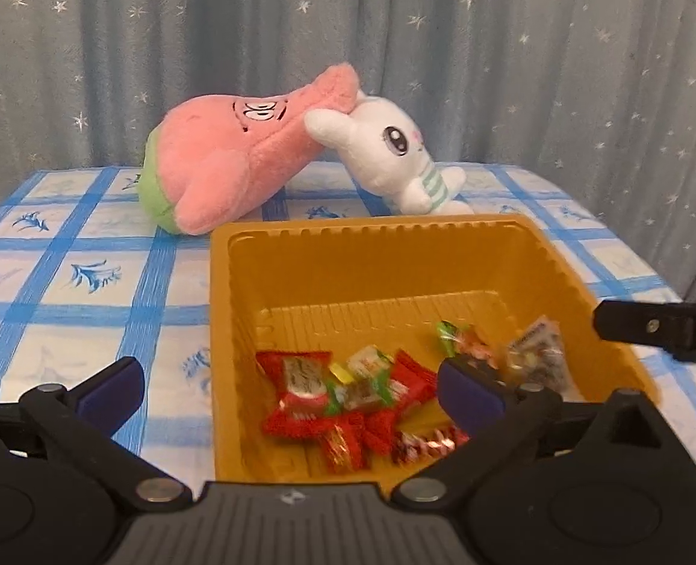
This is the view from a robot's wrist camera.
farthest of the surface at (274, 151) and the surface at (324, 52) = surface at (324, 52)
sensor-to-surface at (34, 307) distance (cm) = 31.2
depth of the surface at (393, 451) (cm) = 24.9
